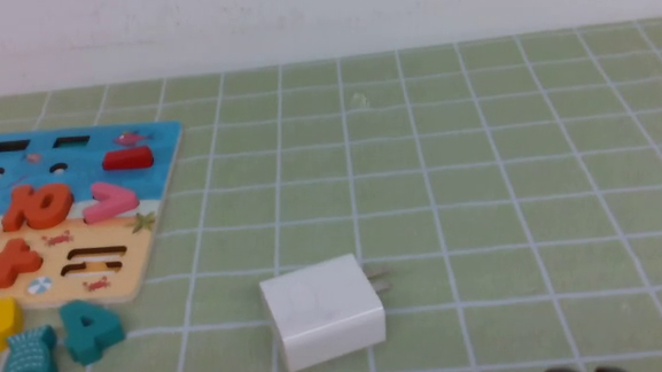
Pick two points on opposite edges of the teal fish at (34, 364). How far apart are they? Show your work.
Physical span ≈ 2.4 cm
Endpoints: (5, 366), (55, 364)
Span in pixels = √((55 − 5)² + (366 − 364)²) = 50 px
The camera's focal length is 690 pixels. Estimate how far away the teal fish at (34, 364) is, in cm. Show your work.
Depth = focal length × physical span / span in pixels = 690 × 2.4 / 50 = 33.1 cm
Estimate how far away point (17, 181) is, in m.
0.448
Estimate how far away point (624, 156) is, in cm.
41.5
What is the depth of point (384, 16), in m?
0.521
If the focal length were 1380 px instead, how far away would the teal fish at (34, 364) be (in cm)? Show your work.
Depth = focal length × physical span / span in pixels = 1380 × 2.4 / 50 = 66.2 cm
